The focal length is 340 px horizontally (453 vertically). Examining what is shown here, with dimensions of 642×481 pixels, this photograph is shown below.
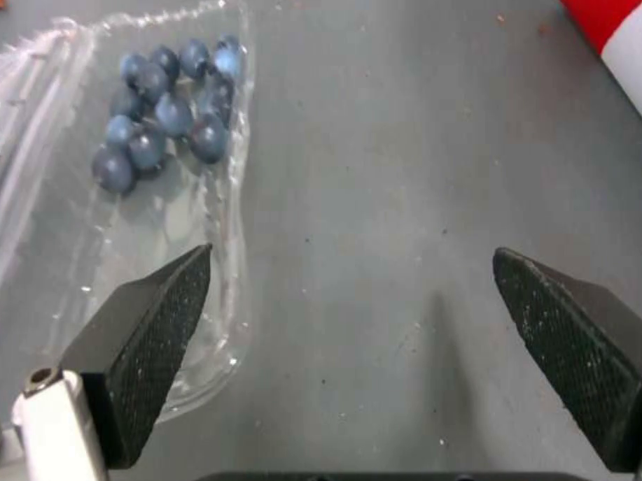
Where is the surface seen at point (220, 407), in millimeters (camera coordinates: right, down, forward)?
(-38, 48, 128)

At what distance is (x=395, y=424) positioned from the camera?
123 mm

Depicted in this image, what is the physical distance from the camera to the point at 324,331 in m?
0.14

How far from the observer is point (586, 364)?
3.11 inches

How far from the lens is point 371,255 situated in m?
0.16

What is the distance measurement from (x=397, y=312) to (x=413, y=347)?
0.043ft

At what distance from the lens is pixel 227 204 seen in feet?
0.58

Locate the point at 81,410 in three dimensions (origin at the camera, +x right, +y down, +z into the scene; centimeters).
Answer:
(-4.5, 2.4, 6.3)

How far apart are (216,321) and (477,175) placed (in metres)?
0.14

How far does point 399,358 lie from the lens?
0.13 metres

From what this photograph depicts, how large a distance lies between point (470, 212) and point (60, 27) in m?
0.34

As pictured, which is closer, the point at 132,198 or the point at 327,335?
the point at 327,335

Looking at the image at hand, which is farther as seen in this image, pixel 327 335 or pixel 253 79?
pixel 253 79

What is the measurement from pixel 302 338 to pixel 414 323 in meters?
0.05

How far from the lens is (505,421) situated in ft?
0.40

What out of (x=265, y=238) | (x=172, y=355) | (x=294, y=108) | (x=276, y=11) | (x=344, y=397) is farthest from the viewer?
(x=276, y=11)

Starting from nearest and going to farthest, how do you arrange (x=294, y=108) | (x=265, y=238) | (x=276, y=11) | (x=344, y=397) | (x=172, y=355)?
(x=172, y=355) → (x=344, y=397) → (x=265, y=238) → (x=294, y=108) → (x=276, y=11)

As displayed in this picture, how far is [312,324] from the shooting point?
0.14 meters

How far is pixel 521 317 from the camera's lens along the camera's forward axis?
0.10 metres

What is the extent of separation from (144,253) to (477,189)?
17.1 cm

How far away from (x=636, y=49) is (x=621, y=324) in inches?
7.14

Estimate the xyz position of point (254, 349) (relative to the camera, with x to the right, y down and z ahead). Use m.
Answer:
(-0.027, 0.034, 0.139)

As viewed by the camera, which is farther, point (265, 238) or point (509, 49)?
point (509, 49)
